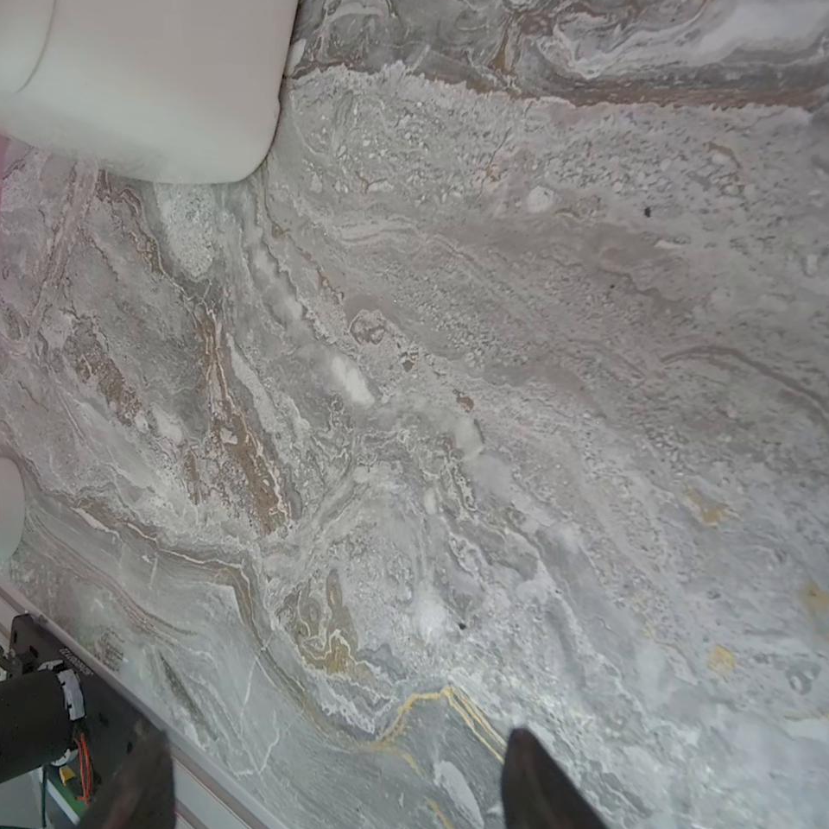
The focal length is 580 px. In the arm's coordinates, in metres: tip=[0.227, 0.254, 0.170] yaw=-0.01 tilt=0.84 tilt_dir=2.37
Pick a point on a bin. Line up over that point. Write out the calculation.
Bin: at (127, 60)
Where the gripper would land: (600, 607)
Error right in the picture ≈ -0.160 m
Error up in the picture ≈ 0.213 m
Picture right, in the arm's axes = (cos(yaw), sin(yaw)) = (cos(-0.01), sin(-0.01)) = (1.000, -0.010)
Picture up, in the arm's axes = (-sin(yaw), cos(yaw)) = (0.010, 1.000)
Move = error right × picture right + error up × picture up = -0.160 × (1.000, -0.010) + 0.213 × (0.010, 1.000) = (-0.158, 0.215) m
Goal = tip + move = (0.227, 0.254) + (-0.158, 0.215) = (0.069, 0.469) m
Distance to move = √((-0.158)² + 0.215²) = 0.267 m
Lined up to begin with (within 0.02 m)? 0.267 ≥ 0.02, so no
